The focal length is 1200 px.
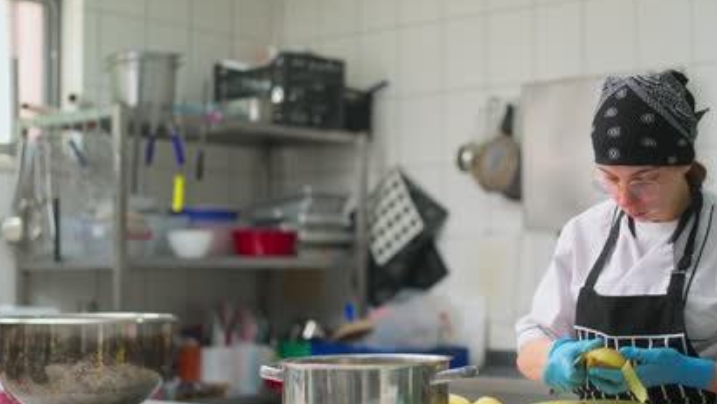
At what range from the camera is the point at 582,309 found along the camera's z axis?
7.99 feet

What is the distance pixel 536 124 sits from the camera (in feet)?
15.3

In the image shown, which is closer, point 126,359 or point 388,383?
point 388,383

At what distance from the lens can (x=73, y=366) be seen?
2.42 metres

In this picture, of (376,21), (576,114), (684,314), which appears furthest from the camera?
(376,21)

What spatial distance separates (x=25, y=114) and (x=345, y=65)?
1.38 meters

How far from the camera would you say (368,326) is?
487 centimetres

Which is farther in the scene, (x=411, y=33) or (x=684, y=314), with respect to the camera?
(x=411, y=33)

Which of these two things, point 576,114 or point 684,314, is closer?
point 684,314

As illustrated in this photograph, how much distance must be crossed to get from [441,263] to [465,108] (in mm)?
661

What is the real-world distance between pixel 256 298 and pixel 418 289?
90 centimetres

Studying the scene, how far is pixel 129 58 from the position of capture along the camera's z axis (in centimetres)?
464

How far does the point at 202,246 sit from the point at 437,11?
4.68ft

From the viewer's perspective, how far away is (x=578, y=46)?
15.2 feet

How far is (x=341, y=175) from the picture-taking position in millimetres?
5507

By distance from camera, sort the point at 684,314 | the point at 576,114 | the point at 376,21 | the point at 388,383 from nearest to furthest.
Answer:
the point at 388,383 < the point at 684,314 < the point at 576,114 < the point at 376,21

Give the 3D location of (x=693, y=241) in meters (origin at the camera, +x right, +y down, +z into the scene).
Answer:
(0.66, 0.08, 2.33)

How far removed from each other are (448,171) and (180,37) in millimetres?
1344

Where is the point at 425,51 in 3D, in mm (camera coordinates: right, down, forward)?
(290, -651, 5186)

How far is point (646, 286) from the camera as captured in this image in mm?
2361

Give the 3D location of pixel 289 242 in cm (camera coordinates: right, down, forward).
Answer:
(-28, 17, 495)

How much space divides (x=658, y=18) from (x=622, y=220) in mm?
2139

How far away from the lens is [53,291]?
492 centimetres
